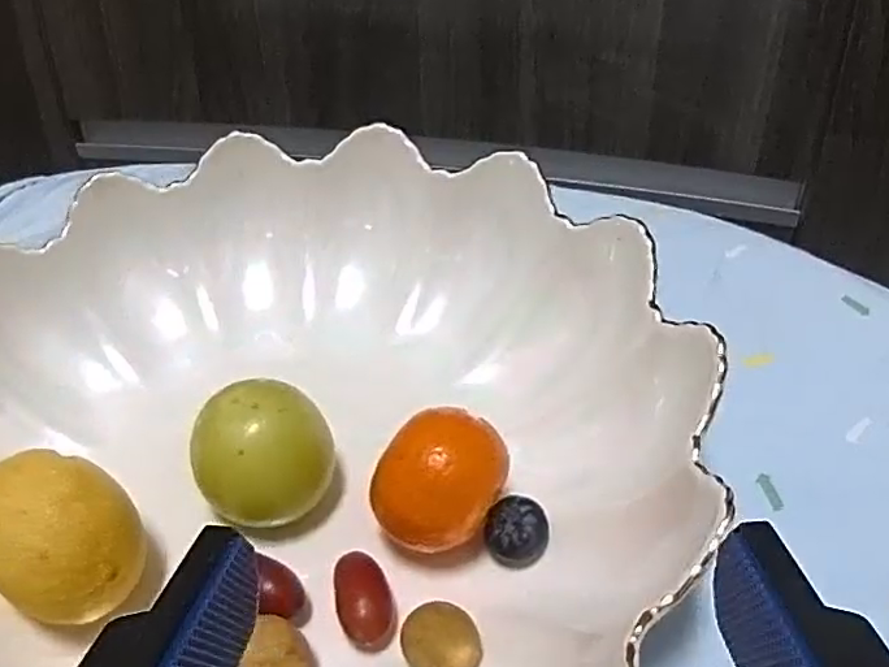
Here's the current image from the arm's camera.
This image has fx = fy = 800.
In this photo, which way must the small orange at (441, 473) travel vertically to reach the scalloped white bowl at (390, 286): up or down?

up

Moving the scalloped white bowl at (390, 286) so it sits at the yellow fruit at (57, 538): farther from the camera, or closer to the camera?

closer

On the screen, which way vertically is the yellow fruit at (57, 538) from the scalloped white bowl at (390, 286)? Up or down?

down

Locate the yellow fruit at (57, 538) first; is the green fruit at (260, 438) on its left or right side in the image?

right

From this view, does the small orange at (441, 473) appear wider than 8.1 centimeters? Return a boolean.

False

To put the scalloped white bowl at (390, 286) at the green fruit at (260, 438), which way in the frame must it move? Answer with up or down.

down

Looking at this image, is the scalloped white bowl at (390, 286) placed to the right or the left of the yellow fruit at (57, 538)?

right

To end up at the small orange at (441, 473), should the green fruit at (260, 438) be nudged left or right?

right

